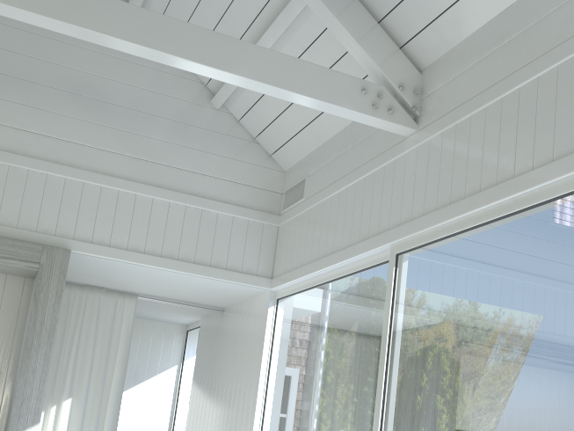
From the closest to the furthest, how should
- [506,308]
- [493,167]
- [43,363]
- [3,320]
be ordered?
[506,308], [493,167], [43,363], [3,320]

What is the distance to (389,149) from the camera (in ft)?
16.3

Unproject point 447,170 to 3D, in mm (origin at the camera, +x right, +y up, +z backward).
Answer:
(882, 247, -4242)

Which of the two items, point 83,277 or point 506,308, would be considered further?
point 83,277

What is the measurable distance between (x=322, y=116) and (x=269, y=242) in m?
1.31

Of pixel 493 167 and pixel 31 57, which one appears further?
pixel 31 57

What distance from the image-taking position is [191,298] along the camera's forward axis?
7437 mm

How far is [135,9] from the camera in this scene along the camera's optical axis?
4.18 m

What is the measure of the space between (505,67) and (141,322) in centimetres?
631

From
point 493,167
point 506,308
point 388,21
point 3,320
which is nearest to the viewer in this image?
point 506,308

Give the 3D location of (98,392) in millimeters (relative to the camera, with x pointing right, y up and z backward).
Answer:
(-1731, -1626, -7110)

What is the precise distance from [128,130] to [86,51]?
0.70 meters

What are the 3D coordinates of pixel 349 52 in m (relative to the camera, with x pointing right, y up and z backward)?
(0.38, 0.97, -4.75)

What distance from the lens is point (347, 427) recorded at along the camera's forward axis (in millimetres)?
4832

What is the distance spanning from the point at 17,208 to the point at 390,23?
3120 mm

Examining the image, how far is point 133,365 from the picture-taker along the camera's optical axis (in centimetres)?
905

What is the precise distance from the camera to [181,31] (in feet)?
13.9

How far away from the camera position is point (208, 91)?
6.76m

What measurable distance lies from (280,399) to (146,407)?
3468 mm

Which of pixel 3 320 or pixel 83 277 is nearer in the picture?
pixel 3 320

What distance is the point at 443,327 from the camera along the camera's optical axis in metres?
3.97

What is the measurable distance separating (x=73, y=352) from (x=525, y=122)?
16.2ft

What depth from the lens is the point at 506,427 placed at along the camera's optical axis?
3302mm
